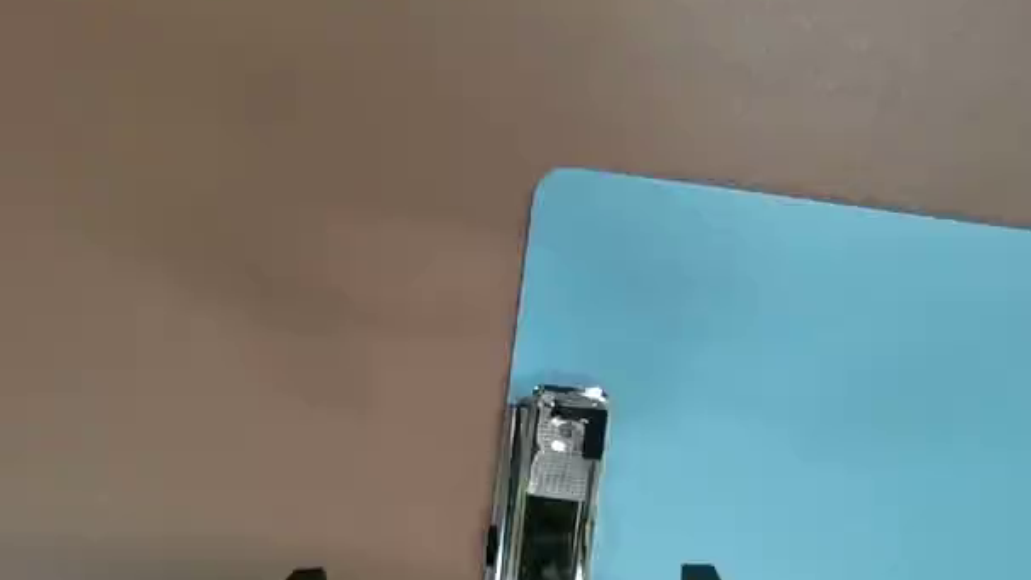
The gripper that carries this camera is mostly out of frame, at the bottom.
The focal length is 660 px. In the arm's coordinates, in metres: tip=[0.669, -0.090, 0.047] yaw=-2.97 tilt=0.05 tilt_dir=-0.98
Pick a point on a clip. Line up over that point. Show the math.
Clip: at (550, 551)
Where the gripper would land: (519, 524)
Error right in the image ≈ 0.009 m
Error up in the image ≈ -0.008 m
Image right, in the arm's axes = (cos(yaw), sin(yaw)) = (cos(-2.97), sin(-2.97)) = (-0.985, -0.171)
Image up, in the arm's axes = (-sin(yaw), cos(yaw)) = (0.171, -0.985)
Move = error right · image right + error up · image up = 0.009 · (-0.985, -0.171) + (-0.008) · (0.171, -0.985) = (-0.010, 0.006) m
New position = tip + move = (0.669, -0.090) + (-0.010, 0.006) = (0.659, -0.084) m
Distance to move = √((-0.010)² + 0.006²) = 0.012 m
Lined up to begin with (within 0.02 m)? 0.012 < 0.02, so yes
